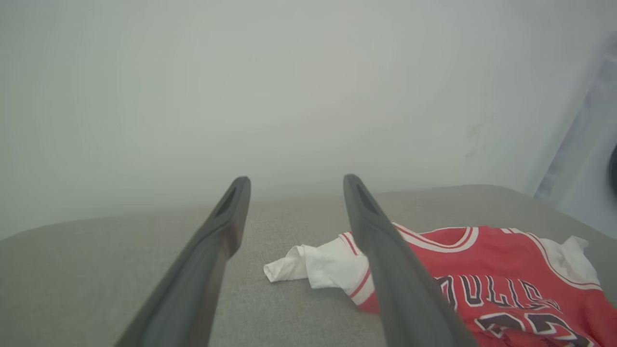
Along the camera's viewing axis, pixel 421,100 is 65.6 cm out.
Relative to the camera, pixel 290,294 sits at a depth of 26.2 cm.
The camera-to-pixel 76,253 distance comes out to 29.7 cm.
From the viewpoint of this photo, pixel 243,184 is 9.7 cm away.
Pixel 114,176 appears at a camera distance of 50.8 cm.
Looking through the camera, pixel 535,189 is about 102.1 cm away.
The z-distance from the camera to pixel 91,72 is 42.6 cm.
